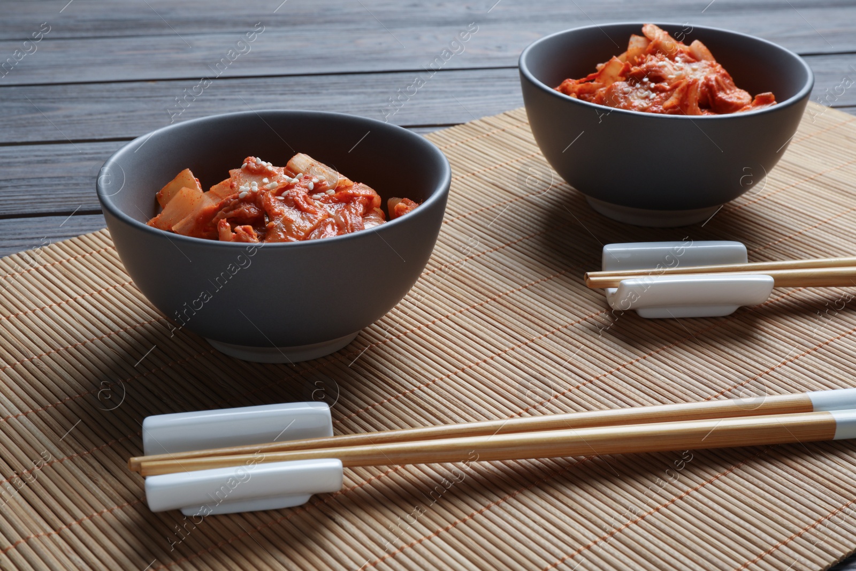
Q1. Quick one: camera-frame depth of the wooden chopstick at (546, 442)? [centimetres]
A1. 37.0

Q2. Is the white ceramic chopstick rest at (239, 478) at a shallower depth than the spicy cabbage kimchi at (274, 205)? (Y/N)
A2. Y.

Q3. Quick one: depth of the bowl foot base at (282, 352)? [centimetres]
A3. 41.0

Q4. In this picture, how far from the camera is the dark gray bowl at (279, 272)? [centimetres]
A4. 37.5

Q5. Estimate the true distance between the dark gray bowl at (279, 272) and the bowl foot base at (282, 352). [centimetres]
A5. 4.4

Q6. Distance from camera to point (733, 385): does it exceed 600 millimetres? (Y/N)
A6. N.

